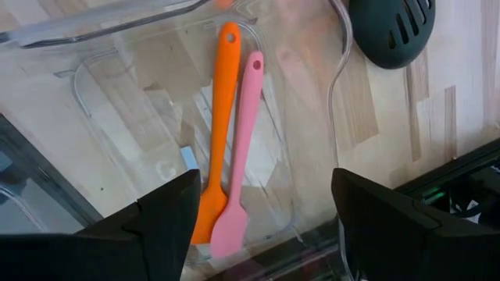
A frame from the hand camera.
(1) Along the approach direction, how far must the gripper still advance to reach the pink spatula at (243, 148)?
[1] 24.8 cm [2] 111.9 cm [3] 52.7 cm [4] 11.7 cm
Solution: 4
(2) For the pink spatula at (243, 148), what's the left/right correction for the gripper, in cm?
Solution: left by 1.5 cm
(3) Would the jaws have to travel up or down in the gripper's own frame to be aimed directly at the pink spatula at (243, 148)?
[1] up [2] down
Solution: 2
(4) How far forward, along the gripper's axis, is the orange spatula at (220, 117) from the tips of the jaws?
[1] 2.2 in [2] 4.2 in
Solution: 2
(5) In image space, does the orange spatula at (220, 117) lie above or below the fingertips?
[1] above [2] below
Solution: 1
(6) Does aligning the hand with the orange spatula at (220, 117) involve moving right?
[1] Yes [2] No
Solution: 2
